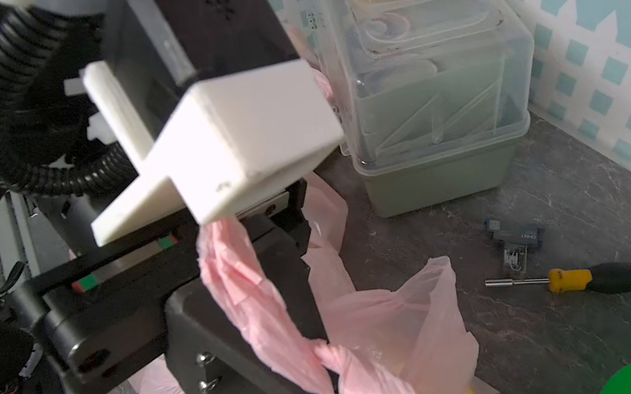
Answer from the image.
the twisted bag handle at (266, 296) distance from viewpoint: 4.6 inches.
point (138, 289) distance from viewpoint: 5.3 inches.
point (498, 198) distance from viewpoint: 19.4 inches.
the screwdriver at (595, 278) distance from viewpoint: 14.6 inches.
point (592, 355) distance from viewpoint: 13.7 inches.
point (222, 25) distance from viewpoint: 3.4 inches.
